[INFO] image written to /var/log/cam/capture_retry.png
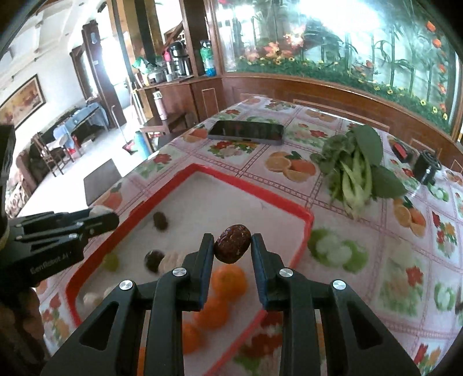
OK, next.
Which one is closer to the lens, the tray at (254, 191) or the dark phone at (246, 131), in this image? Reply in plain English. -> The tray is nearer the lens.
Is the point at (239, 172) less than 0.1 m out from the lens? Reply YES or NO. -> NO
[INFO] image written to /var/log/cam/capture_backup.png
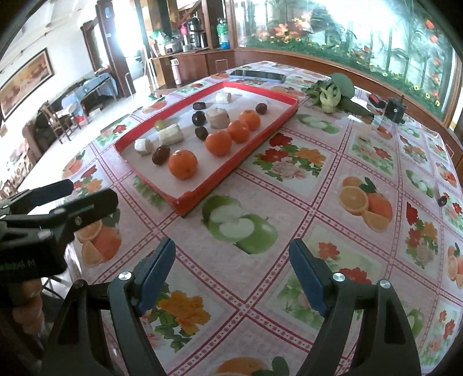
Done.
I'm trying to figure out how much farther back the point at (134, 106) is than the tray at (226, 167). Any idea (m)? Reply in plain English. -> 2.156 m, approximately.
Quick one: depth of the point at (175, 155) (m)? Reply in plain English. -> 0.205 m, roughly.
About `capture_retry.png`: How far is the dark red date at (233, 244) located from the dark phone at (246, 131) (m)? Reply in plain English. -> Just about 0.302 m.
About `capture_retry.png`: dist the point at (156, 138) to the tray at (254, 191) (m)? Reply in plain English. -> roughly 1.514 m
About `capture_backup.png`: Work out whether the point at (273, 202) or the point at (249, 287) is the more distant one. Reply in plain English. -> the point at (273, 202)
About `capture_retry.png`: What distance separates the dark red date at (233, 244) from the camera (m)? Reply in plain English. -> Approximately 0.113 m.
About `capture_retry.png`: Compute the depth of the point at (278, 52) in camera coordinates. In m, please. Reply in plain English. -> It's 0.848 m away.
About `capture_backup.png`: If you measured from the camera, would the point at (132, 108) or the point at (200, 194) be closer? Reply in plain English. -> Pretty sure it's the point at (200, 194).
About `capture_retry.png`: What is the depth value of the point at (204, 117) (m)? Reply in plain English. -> 1.391 m.
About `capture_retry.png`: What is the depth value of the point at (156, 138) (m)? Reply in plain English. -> Depth: 1.476 m.
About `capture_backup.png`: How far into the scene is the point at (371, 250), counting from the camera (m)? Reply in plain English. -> Roughly 0.143 m.
